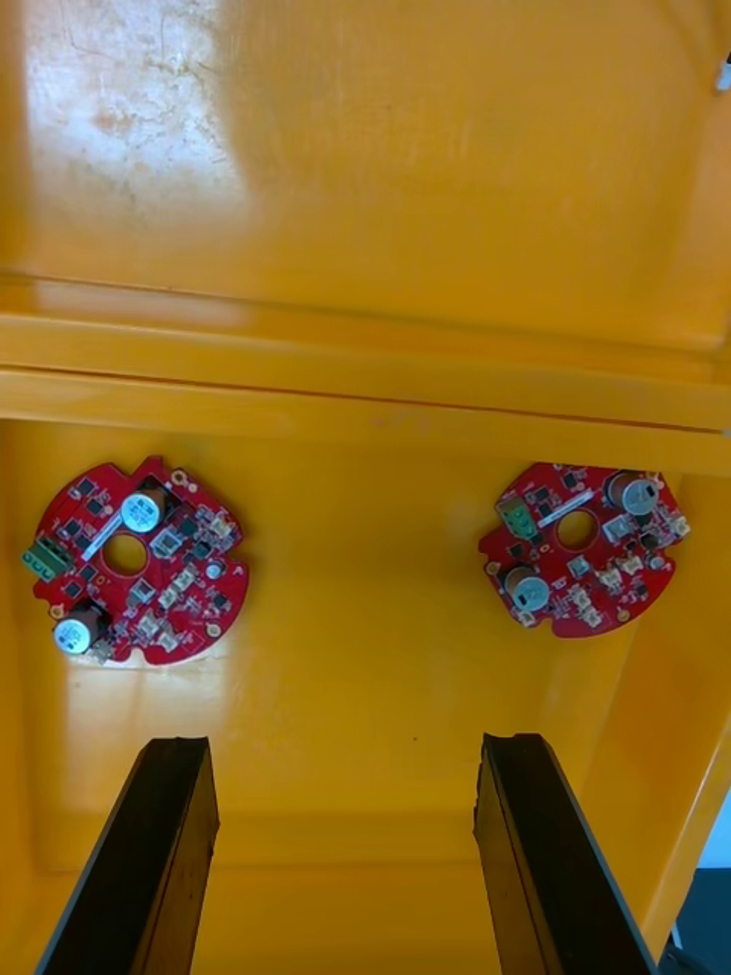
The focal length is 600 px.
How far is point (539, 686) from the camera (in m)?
0.31
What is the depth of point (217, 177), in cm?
21.6
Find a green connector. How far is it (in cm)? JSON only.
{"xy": [46, 559], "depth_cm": 24.3}
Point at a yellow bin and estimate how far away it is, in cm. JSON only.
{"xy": [357, 285], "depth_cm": 23.4}
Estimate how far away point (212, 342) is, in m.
0.17
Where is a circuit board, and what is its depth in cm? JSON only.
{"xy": [625, 559], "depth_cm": 27.5}
